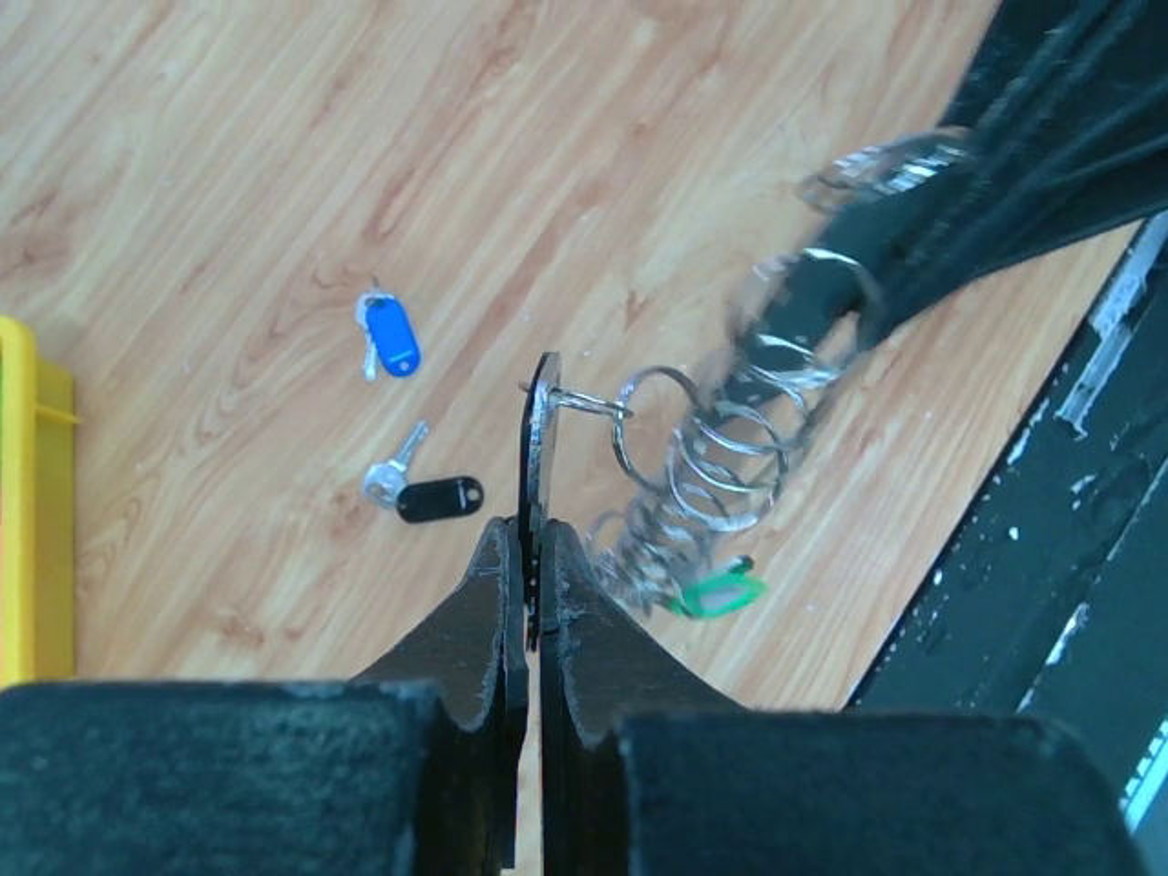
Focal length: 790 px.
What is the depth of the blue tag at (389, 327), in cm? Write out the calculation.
Actual size ≈ 4.9 cm
Endpoints: (378, 297), (407, 374)
Size in the image = √((407 − 378)² + (374 − 297)²) = 82 px
Depth = focal length × actual size ÷ size in the image = 790 × 4.9 ÷ 82 = 47.2 cm
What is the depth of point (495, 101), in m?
0.480
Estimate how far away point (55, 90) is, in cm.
52.5
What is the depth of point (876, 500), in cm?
40.6
